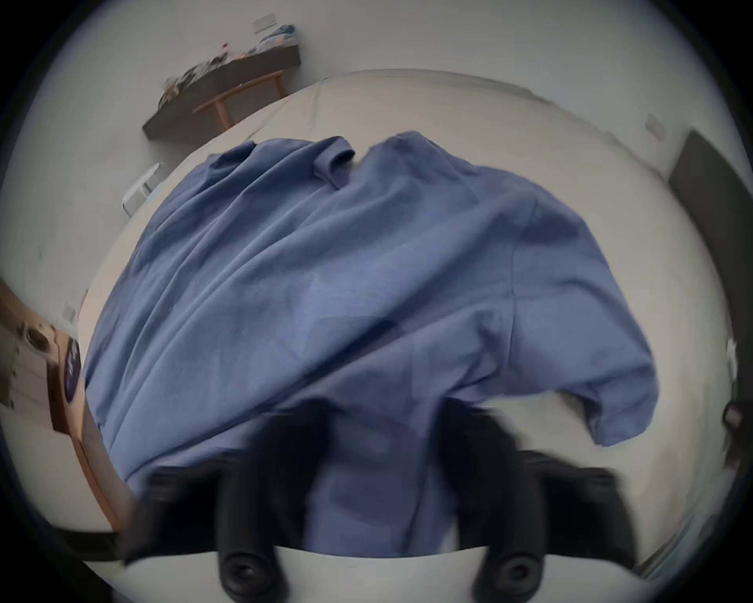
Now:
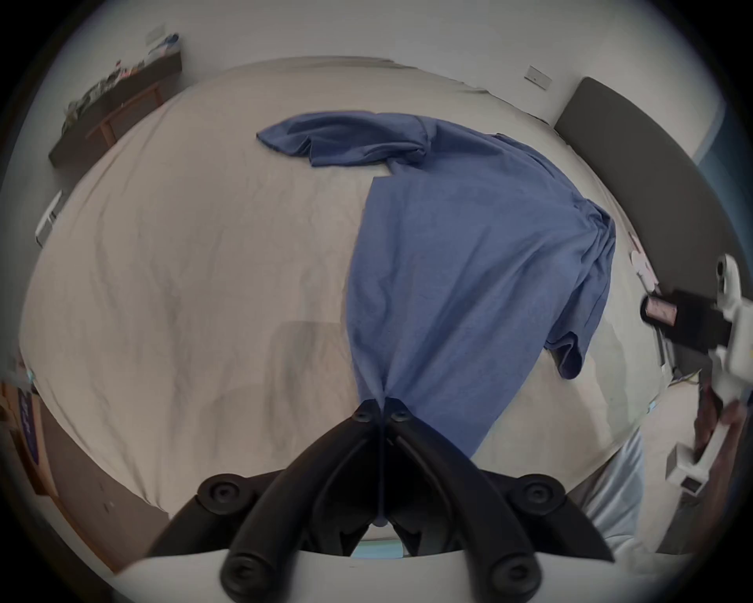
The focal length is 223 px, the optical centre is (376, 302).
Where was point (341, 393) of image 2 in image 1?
out of view
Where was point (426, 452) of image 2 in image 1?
on the gripper
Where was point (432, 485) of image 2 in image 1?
on the gripper
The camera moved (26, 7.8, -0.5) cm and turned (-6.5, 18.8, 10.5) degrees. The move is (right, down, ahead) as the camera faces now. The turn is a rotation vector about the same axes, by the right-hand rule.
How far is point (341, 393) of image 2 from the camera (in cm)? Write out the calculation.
Same point in image 1: out of view, so can't triangulate
Depth ≈ 13.3 cm
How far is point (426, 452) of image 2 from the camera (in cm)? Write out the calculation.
Same point in image 1: it moves with the camera, so can't triangulate
Depth ≈ 6.4 cm
